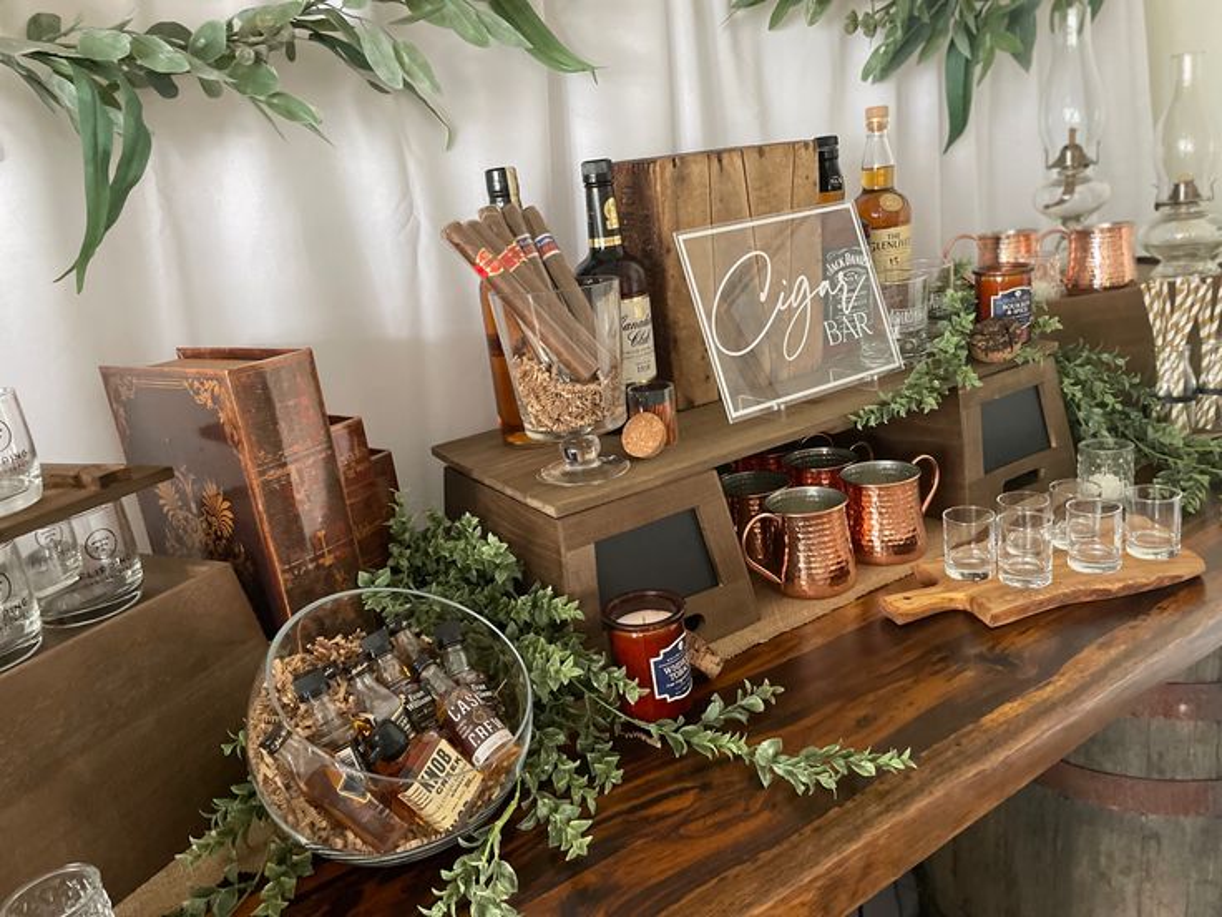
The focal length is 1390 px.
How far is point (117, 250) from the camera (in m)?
1.395
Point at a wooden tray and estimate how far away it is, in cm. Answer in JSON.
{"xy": [1031, 600], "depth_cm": 144.9}
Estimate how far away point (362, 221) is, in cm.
154.5
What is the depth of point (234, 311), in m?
1.478
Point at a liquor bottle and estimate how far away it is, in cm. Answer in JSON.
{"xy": [493, 339], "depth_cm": 155.4}
